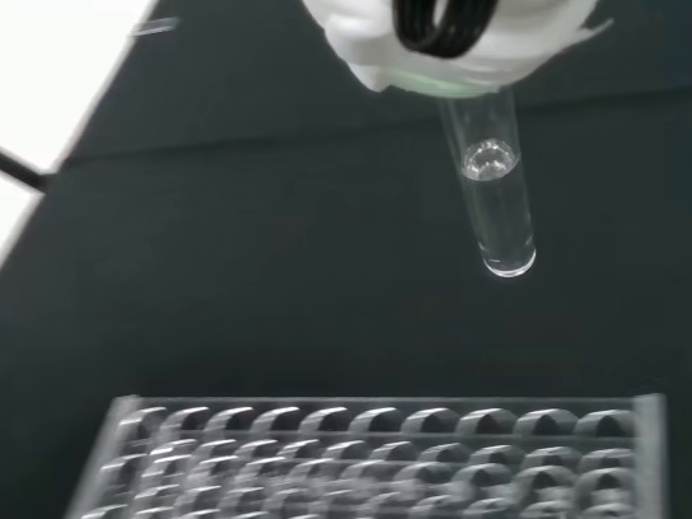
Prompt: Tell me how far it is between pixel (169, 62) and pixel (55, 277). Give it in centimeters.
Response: The distance of pixel (169, 62) from pixel (55, 277) is about 25.5 cm.

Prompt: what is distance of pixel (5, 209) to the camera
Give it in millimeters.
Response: Pixel (5, 209) appears at a camera distance of 702 mm.

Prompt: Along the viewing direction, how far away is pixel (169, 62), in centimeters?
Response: From the viewpoint of this photo, pixel (169, 62) is 72.7 cm away.

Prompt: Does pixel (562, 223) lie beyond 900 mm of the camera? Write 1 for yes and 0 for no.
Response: 0

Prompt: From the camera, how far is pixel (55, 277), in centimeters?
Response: Looking through the camera, pixel (55, 277) is about 57.2 cm away.

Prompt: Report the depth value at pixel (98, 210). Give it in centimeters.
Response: Pixel (98, 210) sits 61.1 cm from the camera.

